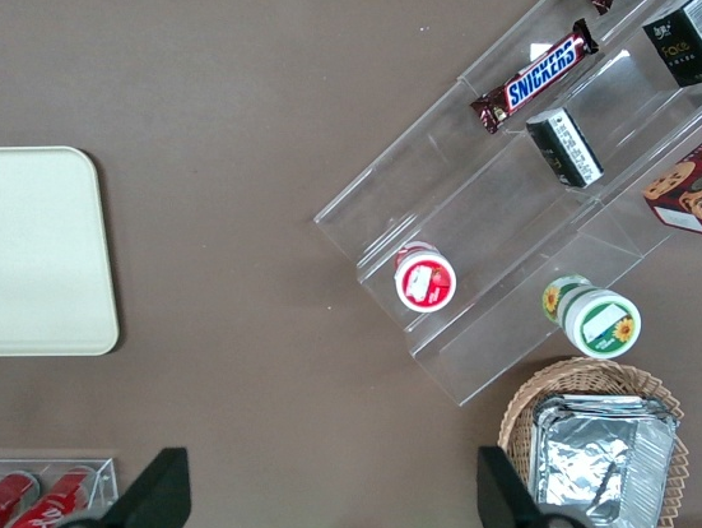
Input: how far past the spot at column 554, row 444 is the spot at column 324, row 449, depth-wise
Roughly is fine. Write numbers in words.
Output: ten centimetres
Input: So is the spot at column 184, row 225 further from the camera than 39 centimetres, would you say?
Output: yes
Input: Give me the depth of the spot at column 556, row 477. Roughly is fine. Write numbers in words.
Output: fifty-eight centimetres
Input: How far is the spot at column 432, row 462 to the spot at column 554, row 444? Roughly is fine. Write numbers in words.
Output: seventeen centimetres
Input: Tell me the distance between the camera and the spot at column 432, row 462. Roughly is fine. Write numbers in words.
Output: sixty-six centimetres
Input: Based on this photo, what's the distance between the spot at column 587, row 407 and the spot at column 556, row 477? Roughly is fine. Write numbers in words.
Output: nine centimetres
